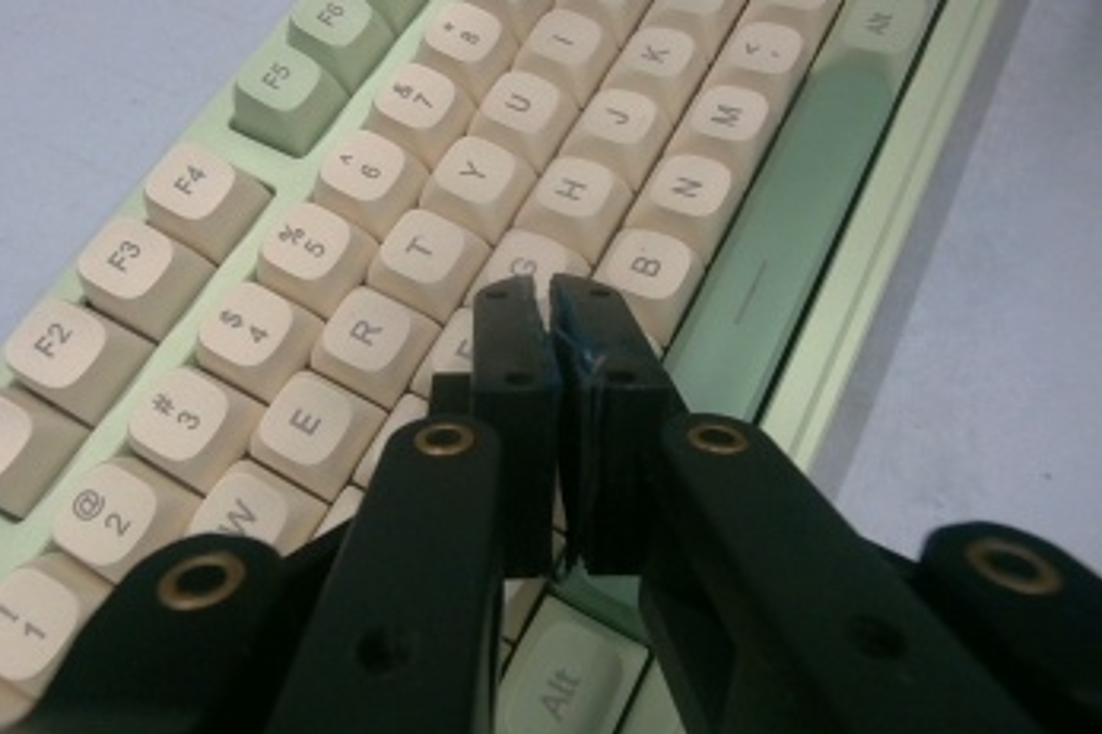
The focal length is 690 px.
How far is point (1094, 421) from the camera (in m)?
0.13
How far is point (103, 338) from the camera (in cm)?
11.9
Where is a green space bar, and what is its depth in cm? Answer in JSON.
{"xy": [770, 252], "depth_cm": 12.2}
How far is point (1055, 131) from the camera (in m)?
0.16
